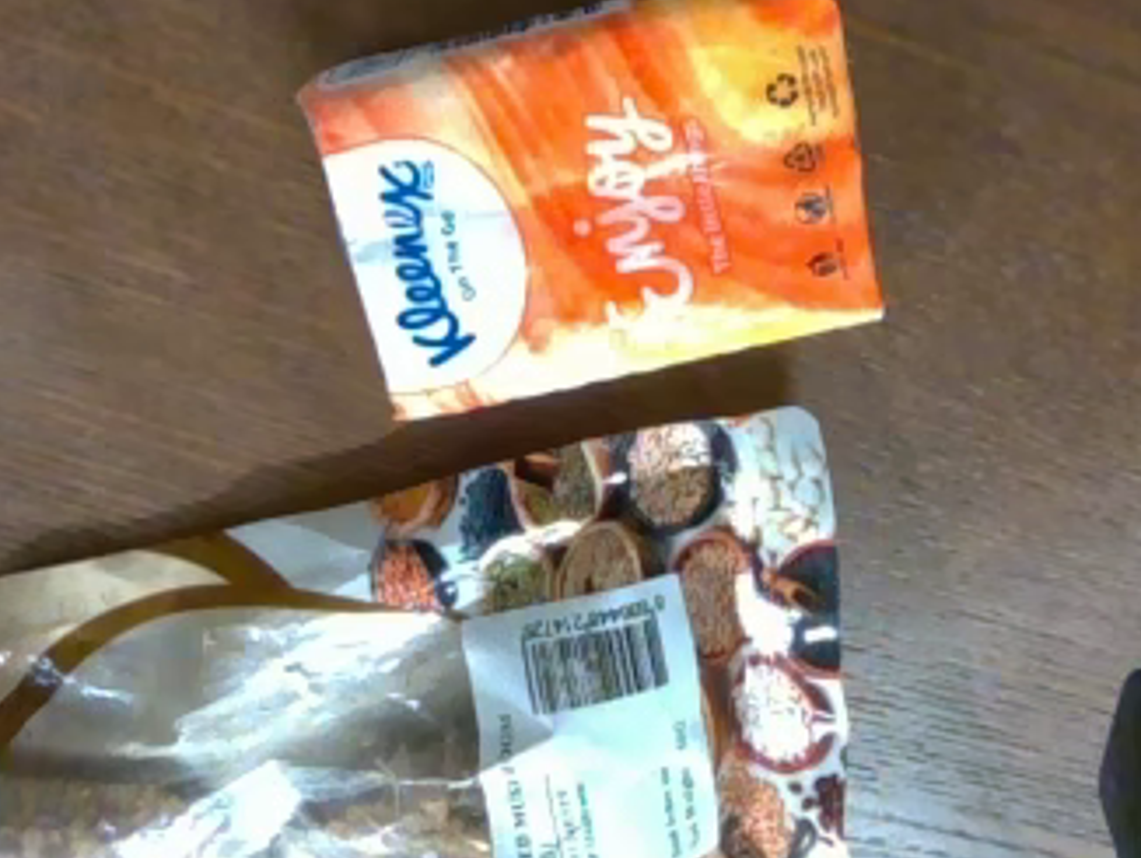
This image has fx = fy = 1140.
[request] Can I get the width of the small orange packet seen at [596, 162]? Roughly is fine. Spell it out.
[reply] five centimetres
[request] Could you tell me how long the small orange packet seen at [596, 162] is in the real world? Roughly is fine. Spell it out.
[reply] seven centimetres
[request] Looking at this photo, what's the depth of the small orange packet seen at [596, 162]? Roughly is fine. Spell it out.
[reply] sixteen centimetres
